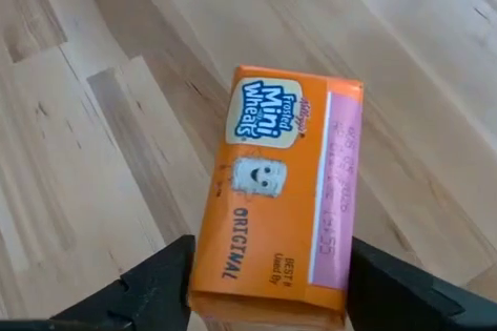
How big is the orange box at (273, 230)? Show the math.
Real span ~ 7.0 cm
Edges: (264, 322), (290, 72)
Span in pixels = sqrt((290 - 264)**2 + (322 - 72)**2) = 251 px
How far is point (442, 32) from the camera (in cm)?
26.5
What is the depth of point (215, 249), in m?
0.08
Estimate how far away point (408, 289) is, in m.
0.07
